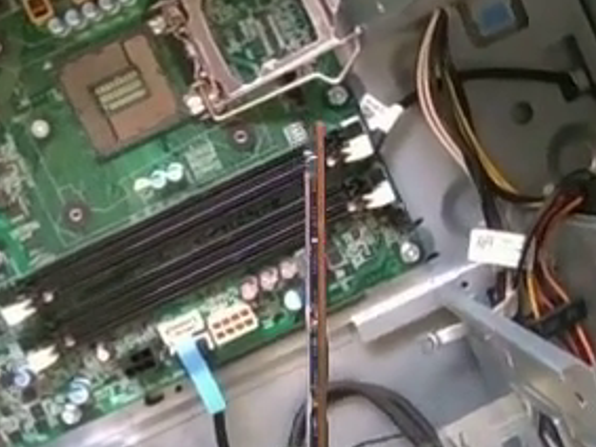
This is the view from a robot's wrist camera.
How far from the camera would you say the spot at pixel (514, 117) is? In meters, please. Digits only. 0.364
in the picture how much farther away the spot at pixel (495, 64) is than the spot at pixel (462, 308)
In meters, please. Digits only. 0.050
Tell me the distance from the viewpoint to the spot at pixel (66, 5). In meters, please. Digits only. 0.335
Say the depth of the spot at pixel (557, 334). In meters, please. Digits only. 0.337
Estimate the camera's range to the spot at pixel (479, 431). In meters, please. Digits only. 0.318
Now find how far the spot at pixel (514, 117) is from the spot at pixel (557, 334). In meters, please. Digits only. 0.095
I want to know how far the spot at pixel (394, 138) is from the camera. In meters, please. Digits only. 0.360
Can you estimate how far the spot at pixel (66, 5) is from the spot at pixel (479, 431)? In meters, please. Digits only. 0.234
